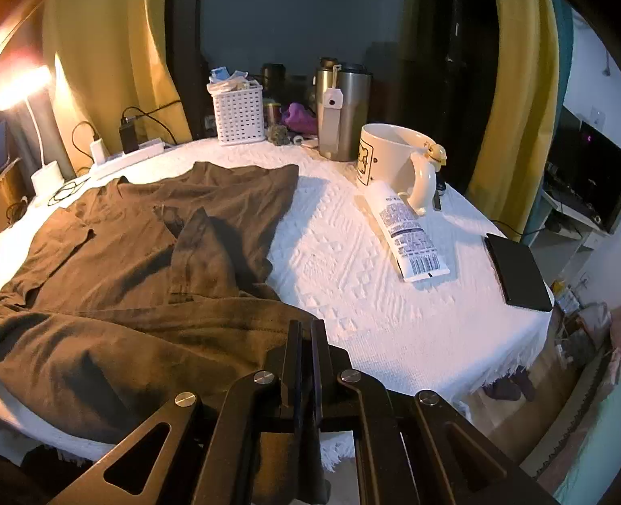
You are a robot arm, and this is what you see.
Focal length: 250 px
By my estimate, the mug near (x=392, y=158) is 250mm from the camera.
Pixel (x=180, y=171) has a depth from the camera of 366mm.
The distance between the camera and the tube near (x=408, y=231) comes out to 216mm.
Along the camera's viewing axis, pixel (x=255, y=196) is 267mm out.
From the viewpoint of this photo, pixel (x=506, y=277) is 195mm away.
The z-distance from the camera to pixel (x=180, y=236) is 188mm.
